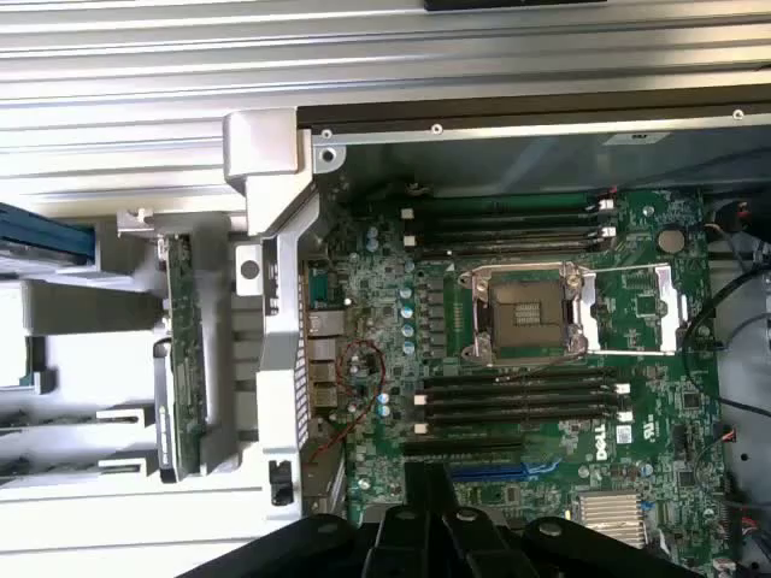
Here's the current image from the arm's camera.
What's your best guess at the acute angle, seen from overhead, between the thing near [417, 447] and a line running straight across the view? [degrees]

About 2 degrees

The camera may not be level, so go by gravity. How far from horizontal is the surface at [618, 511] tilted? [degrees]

About 6 degrees

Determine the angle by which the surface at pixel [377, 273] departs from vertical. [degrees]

About 89 degrees

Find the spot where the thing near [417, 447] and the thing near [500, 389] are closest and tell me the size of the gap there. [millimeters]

About 29 mm

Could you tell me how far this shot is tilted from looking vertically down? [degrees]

About 4 degrees

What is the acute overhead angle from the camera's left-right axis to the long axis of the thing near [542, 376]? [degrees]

About 3 degrees

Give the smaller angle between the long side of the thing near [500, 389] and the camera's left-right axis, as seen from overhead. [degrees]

About 3 degrees

